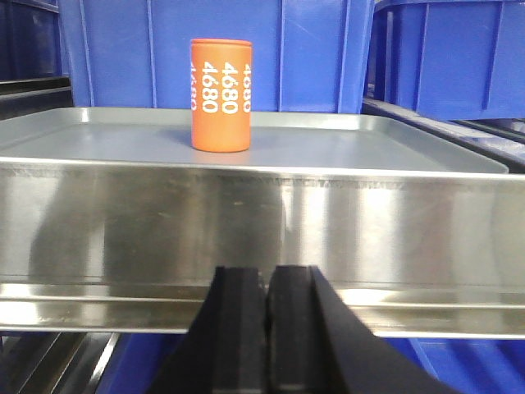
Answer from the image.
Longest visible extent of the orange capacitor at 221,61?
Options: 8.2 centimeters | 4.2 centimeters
8.2 centimeters
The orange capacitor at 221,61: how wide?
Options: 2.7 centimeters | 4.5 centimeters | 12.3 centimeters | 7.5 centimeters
4.5 centimeters
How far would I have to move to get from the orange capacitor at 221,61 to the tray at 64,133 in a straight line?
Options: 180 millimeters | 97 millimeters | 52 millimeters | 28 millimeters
180 millimeters
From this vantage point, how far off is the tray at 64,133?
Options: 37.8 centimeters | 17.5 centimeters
37.8 centimeters
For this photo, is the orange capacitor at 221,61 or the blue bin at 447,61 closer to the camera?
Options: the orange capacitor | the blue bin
the orange capacitor
